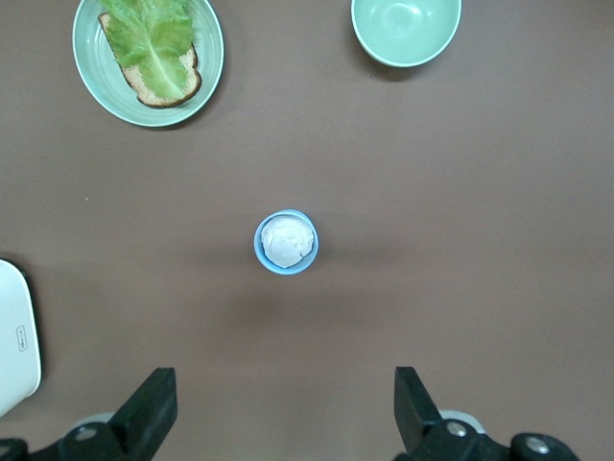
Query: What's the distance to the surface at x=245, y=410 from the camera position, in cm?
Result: I'd say 61.1 centimetres.
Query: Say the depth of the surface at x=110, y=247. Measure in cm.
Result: That's 56.2 centimetres.
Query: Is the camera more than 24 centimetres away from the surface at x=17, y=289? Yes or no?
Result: Yes.
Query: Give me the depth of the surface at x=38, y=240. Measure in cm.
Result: The surface at x=38, y=240 sits about 56.1 centimetres away.
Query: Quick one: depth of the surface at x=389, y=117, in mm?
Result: Estimated at 524 millimetres.
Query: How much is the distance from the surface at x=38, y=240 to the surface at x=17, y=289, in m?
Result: Roughly 0.076 metres.
